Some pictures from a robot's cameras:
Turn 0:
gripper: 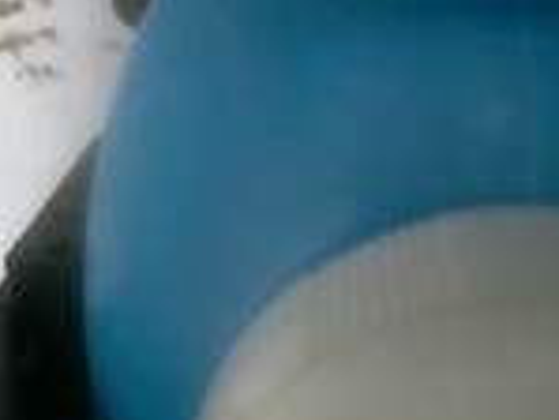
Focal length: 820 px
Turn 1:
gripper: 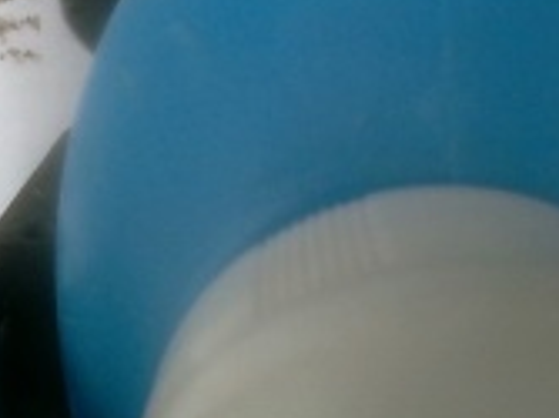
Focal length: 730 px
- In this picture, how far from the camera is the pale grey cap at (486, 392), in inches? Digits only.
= 2.1
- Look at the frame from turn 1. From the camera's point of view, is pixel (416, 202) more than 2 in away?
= yes
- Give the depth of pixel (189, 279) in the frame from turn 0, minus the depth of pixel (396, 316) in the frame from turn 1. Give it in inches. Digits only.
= 0.9
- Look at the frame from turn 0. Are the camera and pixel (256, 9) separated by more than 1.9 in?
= yes
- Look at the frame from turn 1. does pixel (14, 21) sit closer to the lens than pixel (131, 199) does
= no
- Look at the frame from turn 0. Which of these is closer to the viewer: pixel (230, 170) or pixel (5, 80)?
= pixel (230, 170)
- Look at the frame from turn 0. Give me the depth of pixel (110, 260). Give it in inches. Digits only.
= 3.4
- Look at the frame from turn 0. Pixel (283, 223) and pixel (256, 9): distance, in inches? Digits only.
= 0.8
